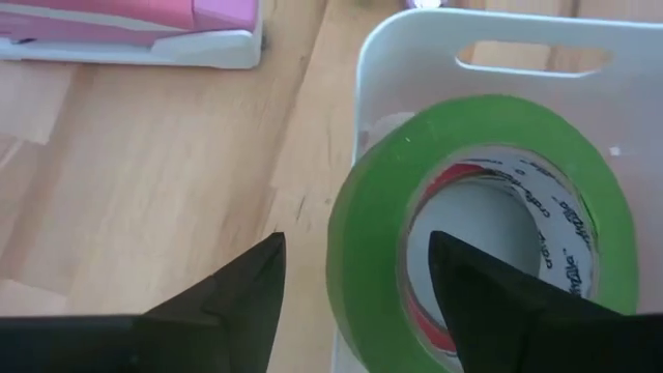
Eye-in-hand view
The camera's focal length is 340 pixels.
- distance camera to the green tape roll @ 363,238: 10 cm
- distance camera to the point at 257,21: 17 cm
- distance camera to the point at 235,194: 19 cm
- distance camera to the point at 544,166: 12 cm
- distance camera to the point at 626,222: 13 cm
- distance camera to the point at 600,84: 14 cm
